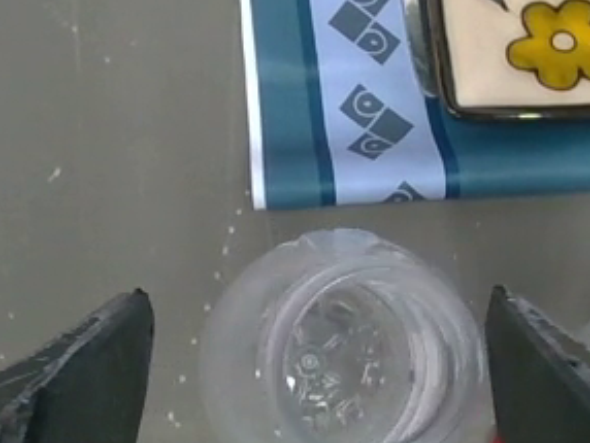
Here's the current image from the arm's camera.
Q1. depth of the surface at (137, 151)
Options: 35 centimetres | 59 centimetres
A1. 35 centimetres

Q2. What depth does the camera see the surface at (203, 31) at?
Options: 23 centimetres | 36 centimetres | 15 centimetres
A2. 36 centimetres

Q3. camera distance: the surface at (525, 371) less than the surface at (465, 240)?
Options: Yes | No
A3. Yes

